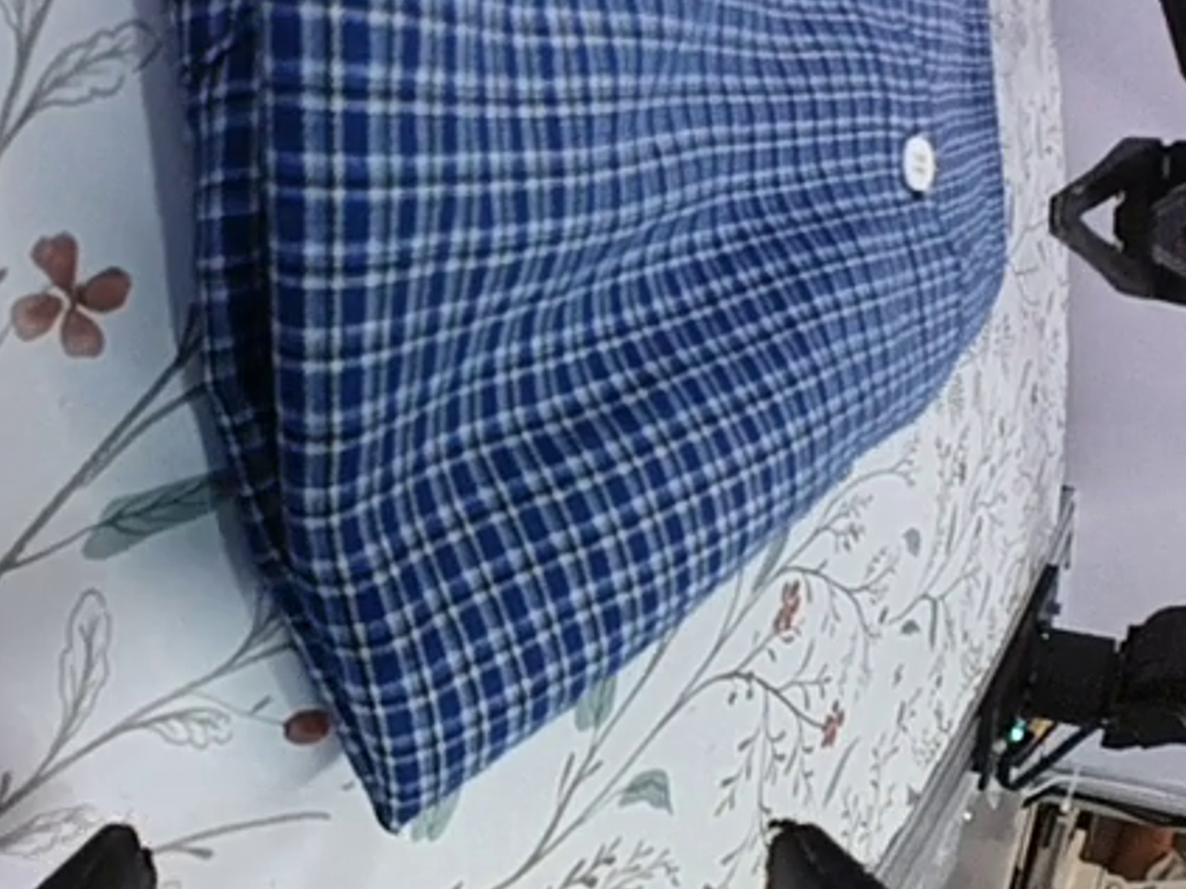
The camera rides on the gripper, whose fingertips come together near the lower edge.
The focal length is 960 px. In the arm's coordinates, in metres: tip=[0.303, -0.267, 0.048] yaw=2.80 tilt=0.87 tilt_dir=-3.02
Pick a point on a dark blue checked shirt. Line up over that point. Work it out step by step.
Dark blue checked shirt: at (587, 35)
Spot straight below the gripper: (238, 754)
Gap right in the picture ≈ 0.040 m
Gap up in the picture ≈ 0.096 m
Picture right, in the arm's axes = (cos(yaw), sin(yaw)) = (cos(2.80), sin(2.80)) = (-0.942, 0.335)
Picture up, in the arm's axes = (-sin(yaw), cos(yaw)) = (-0.335, -0.942)
Move = gap right · picture right + gap up · picture up = 0.040 · (-0.942, 0.335) + 0.096 · (-0.335, -0.942) = (-0.070, -0.077) m
New position = tip + move = (0.303, -0.267) + (-0.070, -0.077) = (0.233, -0.344) m
Length of the move = √((-0.070)² + (-0.077)²) = 0.104 m
Lined up before moving (within 0.02 m)? 0.104 ≥ 0.02, so no
